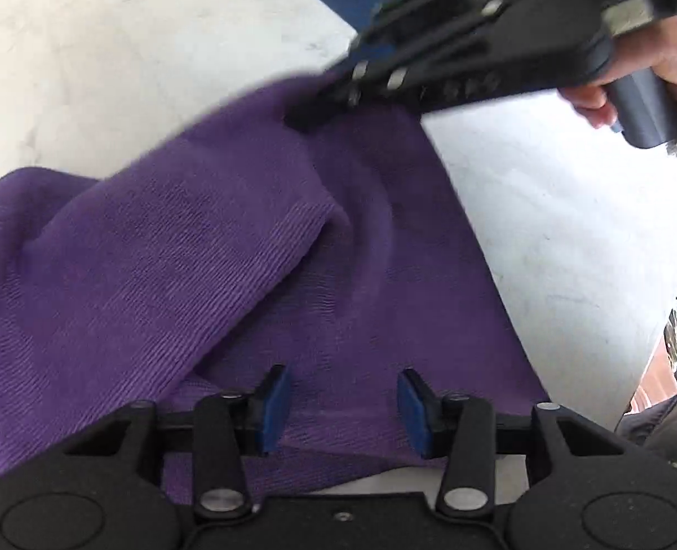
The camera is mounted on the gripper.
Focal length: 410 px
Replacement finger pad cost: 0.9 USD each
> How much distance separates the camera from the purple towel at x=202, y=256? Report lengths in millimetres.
The purple towel at x=202, y=256 sits about 135 millimeters away.
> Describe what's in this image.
A wrist or hand-held gripper camera looks down at a rumpled purple cloth on a pale table, with a second black gripper reaching in at the top right.
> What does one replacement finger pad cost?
One replacement finger pad costs 0.9 USD.
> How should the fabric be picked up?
Pinch an edge or a raised fold between the fingertips and lift slowly so it doesn't bunch up.
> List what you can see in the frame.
purple cloth, pale table, two black grippers, part of a hand
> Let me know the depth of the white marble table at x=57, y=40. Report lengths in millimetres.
Around 187 millimeters.
